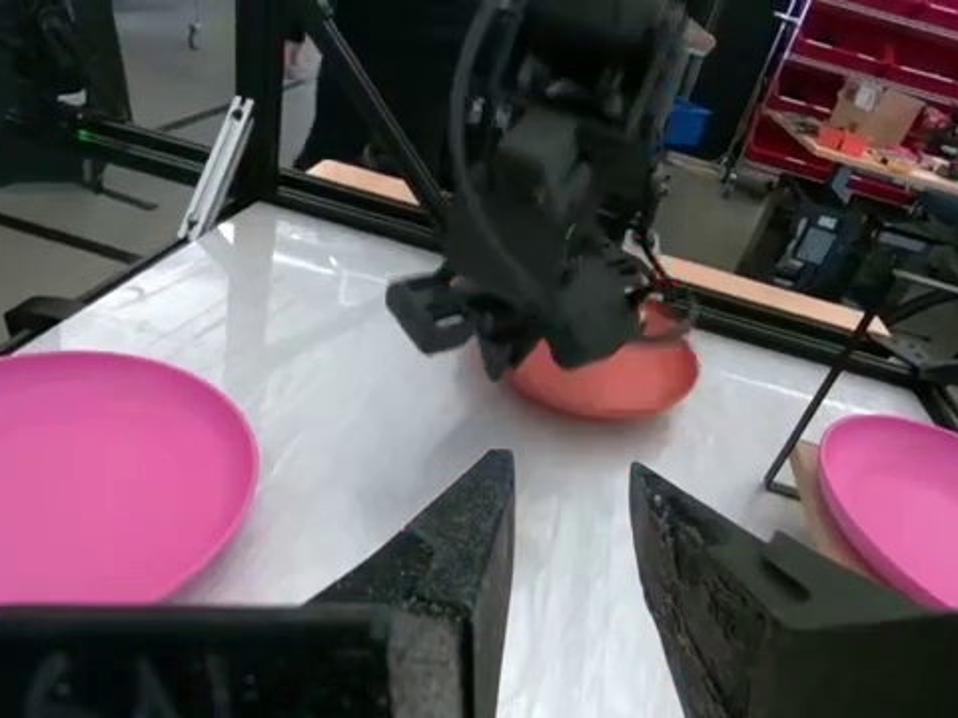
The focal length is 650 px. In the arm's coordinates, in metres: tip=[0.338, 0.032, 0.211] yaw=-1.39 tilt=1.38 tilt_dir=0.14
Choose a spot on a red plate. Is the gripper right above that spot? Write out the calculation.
Red plate: at (631, 385)
Where the gripper would land: below the image
Offset right in the image ≈ 0.134 m
Offset up in the image ≈ 0.344 m
Image right, in the arm's axes = (cos(yaw), sin(yaw)) = (cos(-1.39), sin(-1.39)) = (0.180, -0.984)
Image up, in the arm's axes = (-sin(yaw), cos(yaw)) = (0.984, 0.180)
Move = offset right × image right + offset up × image up = 0.134 × (0.180, -0.984) + 0.344 × (0.984, 0.180) = (0.363, -0.070) m
New position = tip + move = (0.338, 0.032) + (0.363, -0.070) = (0.701, -0.038) m
Distance to move = √(0.363² + (-0.070)²) = 0.370 m
Lined up (within 0.02 m)? 0.370 ≥ 0.02, so no
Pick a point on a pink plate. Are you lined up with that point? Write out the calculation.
Pink plate: at (60, 465)
Where the gripper would land: below the image
Offset right in the image ≈ -0.209 m
Offset up in the image ≈ 0.176 m
Image right, in the arm's axes = (cos(yaw), sin(yaw)) = (cos(-1.39), sin(-1.39)) = (0.180, -0.984)
Image up, in the arm's axes = (-sin(yaw), cos(yaw)) = (0.984, 0.180)
Move = offset right × image right + offset up × image up = -0.209 × (0.180, -0.984) + 0.176 × (0.984, 0.180) = (0.136, 0.237) m
New position = tip + move = (0.338, 0.032) + (0.136, 0.237) = (0.474, 0.269) m
Distance to move = √(0.136² + 0.237²) = 0.273 m
Lined up (within 0.02 m)? 0.273 ≥ 0.02, so no
